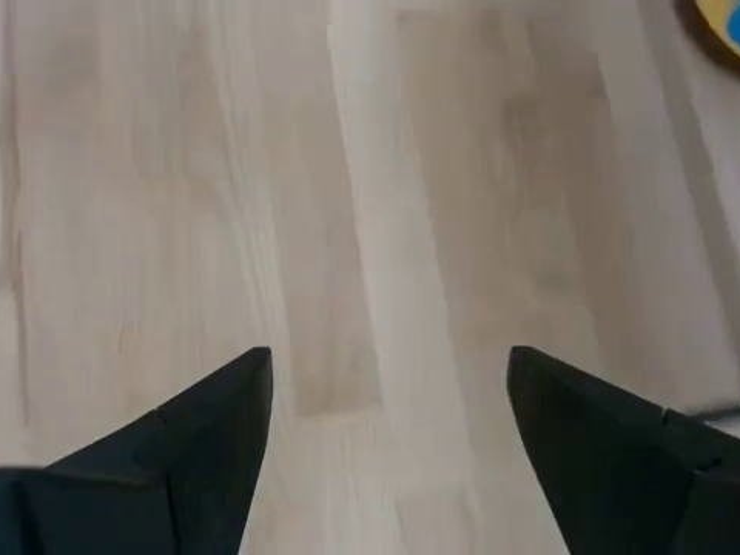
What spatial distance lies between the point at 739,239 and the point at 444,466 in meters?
0.26

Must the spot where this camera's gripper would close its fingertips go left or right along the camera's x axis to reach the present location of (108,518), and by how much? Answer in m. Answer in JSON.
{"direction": "left", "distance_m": 0.029}

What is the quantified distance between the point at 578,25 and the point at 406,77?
13.6 cm

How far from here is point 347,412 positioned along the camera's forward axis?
0.923 feet

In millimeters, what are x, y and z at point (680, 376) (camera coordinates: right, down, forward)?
(196, 63, 326)

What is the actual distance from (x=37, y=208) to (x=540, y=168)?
304mm

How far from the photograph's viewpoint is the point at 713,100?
367 mm

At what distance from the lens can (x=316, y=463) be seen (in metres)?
0.27

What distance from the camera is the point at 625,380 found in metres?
0.32

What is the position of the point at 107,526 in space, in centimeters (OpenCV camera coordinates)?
(-2.5, 2.3, 4.5)

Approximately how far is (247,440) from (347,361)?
0.20 meters

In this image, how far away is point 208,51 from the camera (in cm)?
30.1

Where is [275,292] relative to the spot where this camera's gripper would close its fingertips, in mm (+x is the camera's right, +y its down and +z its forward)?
(-59, -11, 175)

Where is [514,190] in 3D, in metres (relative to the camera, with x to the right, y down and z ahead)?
(0.091, -0.056, 0.325)

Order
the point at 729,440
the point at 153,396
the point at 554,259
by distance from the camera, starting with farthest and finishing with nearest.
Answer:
the point at 554,259
the point at 153,396
the point at 729,440

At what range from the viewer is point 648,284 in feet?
1.09

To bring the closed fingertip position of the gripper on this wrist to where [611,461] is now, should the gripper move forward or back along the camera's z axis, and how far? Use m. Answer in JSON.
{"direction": "back", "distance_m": 0.036}

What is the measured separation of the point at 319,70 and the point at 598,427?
0.951ft

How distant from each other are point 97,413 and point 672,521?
0.882 ft

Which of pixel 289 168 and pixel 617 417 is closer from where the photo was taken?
pixel 617 417

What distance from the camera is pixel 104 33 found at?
0.29 metres

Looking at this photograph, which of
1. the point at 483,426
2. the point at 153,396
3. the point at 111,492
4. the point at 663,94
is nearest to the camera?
the point at 111,492

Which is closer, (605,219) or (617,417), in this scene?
(617,417)

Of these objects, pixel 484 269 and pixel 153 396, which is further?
pixel 484 269

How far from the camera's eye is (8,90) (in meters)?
0.27

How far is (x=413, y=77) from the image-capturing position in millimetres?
325

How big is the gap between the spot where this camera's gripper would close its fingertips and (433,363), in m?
0.19
